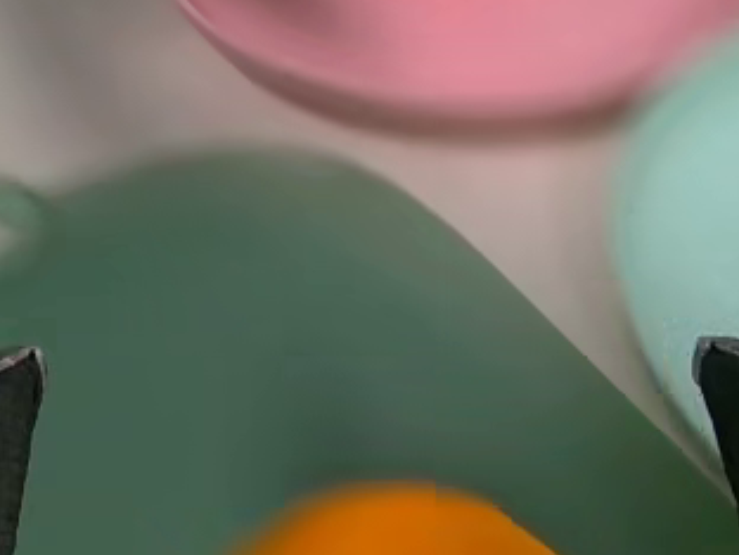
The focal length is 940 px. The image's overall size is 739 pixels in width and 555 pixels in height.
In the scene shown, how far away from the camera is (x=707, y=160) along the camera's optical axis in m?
0.26

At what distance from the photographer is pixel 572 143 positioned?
0.26 m

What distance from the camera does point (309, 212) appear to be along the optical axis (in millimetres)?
246

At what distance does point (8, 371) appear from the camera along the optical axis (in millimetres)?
89

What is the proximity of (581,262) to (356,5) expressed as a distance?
0.12 meters

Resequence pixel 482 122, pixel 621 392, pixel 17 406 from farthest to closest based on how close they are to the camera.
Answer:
pixel 482 122, pixel 621 392, pixel 17 406

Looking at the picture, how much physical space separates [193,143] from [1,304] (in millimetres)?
73

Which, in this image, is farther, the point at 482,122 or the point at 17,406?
the point at 482,122

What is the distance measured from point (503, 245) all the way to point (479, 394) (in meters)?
0.05

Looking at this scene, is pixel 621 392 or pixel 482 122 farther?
pixel 482 122

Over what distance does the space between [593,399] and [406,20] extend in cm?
14.4

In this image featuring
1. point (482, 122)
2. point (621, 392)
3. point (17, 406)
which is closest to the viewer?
point (17, 406)

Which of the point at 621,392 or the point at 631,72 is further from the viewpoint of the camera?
the point at 631,72

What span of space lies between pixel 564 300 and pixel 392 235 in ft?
0.15

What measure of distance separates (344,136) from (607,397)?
0.341 ft

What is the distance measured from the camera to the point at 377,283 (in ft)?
0.76

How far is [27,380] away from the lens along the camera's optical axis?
9.4 cm

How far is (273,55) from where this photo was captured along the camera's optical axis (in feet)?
0.91

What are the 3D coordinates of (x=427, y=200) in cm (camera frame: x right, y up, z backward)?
(1.5, 2.0, -25.1)

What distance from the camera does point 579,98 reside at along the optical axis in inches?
10.56

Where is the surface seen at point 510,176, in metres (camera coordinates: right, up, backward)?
(0.037, 0.027, -0.256)

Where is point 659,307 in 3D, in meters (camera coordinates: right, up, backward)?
(0.068, -0.007, -0.228)

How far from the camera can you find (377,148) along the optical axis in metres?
0.26
